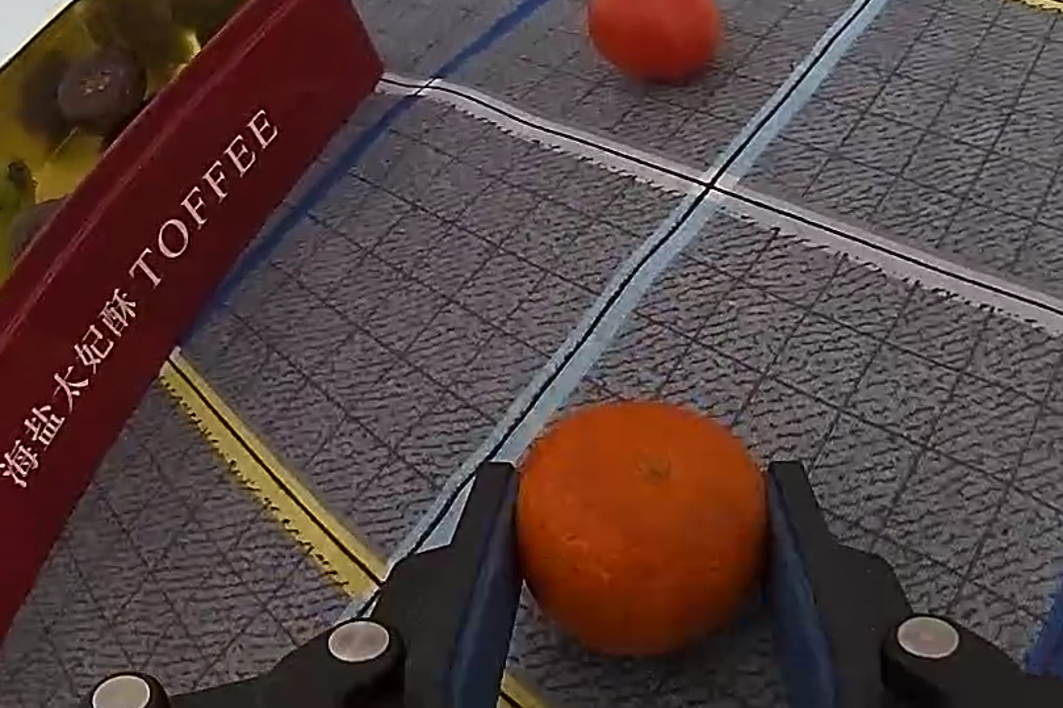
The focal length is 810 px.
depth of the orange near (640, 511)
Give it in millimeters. 101 millimeters.
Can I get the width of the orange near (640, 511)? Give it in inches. 1.3 inches.
